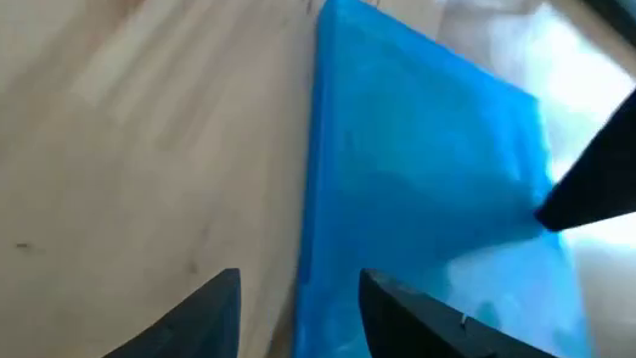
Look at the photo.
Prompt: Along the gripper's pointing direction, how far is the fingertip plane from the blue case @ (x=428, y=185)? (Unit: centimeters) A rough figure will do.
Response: 6 cm

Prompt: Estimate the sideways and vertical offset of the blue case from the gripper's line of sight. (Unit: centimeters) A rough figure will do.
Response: Right: 6 cm, up: 1 cm

